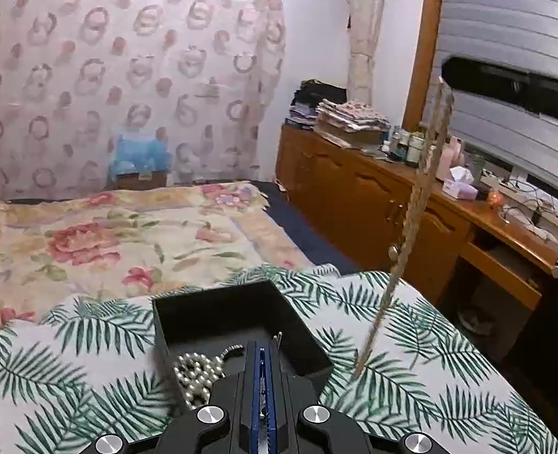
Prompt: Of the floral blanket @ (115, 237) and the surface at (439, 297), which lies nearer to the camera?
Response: The floral blanket @ (115, 237).

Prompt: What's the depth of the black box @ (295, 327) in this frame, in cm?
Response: Roughly 30.3 cm.

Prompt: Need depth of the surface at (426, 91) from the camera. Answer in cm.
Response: Roughly 174.5 cm.

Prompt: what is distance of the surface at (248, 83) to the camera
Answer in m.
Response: Roughly 1.994 m.

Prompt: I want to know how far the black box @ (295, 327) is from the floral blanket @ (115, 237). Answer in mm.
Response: Roughly 900 mm.

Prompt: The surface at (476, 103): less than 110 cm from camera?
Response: No.

